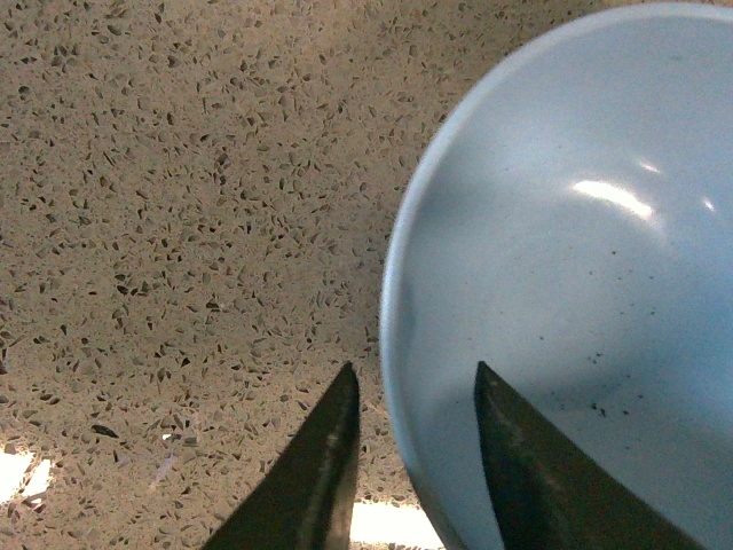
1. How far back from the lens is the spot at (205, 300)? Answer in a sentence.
The depth of the spot at (205, 300) is 4.9 inches.
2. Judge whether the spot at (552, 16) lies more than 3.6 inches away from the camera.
yes
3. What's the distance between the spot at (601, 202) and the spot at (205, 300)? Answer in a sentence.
The estimated distance from the spot at (205, 300) to the spot at (601, 202) is 4.6 inches.
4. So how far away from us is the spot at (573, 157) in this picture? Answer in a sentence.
The range from the camera to the spot at (573, 157) is 4.9 inches.
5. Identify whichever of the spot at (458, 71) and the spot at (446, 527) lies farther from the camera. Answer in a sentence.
Of the spot at (458, 71) and the spot at (446, 527), the camera is farther from the spot at (458, 71).
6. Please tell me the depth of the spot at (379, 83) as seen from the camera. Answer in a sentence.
The camera depth at the spot at (379, 83) is 5.3 inches.
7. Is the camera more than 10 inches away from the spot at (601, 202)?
no
